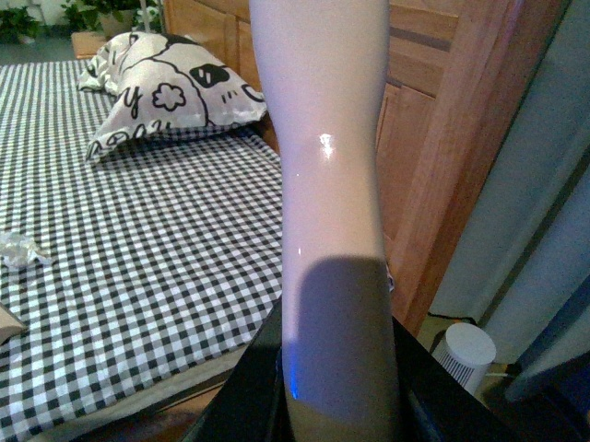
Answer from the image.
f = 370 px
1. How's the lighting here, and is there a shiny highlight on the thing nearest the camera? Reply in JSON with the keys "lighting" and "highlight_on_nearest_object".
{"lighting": "dim indoor", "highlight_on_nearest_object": true}
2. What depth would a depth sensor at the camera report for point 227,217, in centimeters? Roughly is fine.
64
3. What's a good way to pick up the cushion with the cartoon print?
Pinch a soft corner and lift
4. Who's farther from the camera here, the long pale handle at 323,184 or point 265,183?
point 265,183
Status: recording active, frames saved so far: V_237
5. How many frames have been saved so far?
V_237 frames
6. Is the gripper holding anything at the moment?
Yes, it appears to be holding a long, smooth, pale object upright between its dark jaws.
